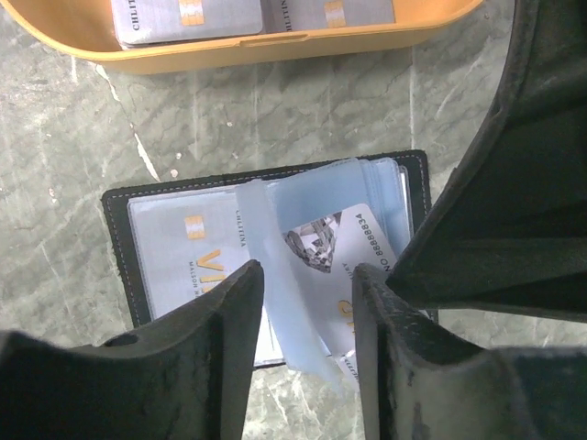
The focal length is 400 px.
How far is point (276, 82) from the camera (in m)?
0.188
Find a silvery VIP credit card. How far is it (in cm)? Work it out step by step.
Location: (185, 224)
Edge pixels: (139, 260), (244, 237)
Apparent size = sqrt((244 - 139)**2 + (260 - 237)**2) = 107 px
Actual size ~ 5.3 cm
Depth = focal length * actual size / apparent size = 400 * 5.3 / 107 = 19.8 cm
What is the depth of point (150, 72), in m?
0.169
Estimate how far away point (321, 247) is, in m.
0.157
